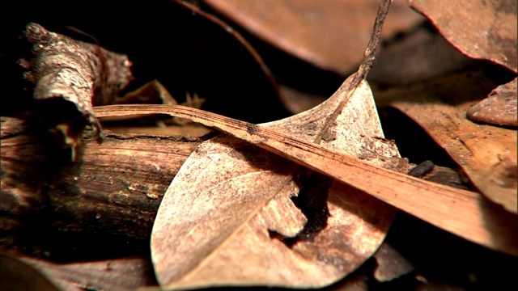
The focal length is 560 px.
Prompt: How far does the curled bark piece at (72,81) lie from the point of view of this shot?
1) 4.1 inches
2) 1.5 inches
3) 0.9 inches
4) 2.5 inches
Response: 1)

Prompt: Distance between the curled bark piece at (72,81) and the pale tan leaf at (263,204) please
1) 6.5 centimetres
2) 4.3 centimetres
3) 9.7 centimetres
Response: 2)

